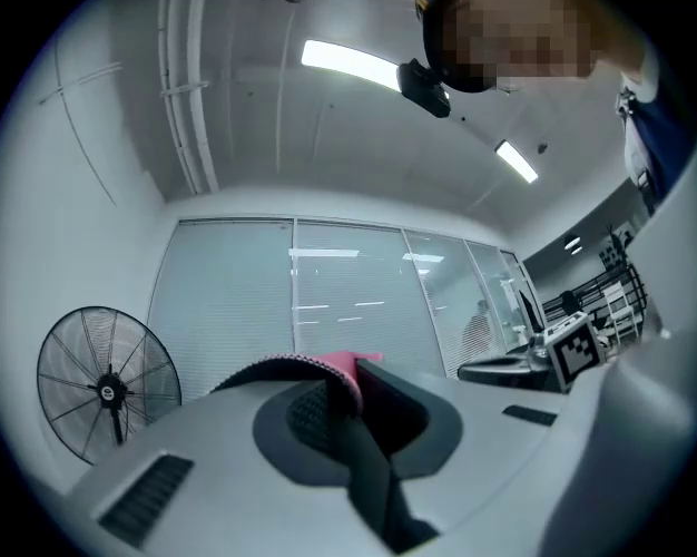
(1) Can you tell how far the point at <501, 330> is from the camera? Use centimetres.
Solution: 148.2 centimetres
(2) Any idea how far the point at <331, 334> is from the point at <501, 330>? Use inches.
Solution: 76.0 inches
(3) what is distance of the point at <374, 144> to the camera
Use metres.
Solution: 1.831 metres
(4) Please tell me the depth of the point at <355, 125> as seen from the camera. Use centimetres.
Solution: 159.7 centimetres
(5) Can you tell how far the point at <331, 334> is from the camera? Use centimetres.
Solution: 102.6 centimetres
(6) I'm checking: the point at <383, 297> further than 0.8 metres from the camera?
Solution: yes
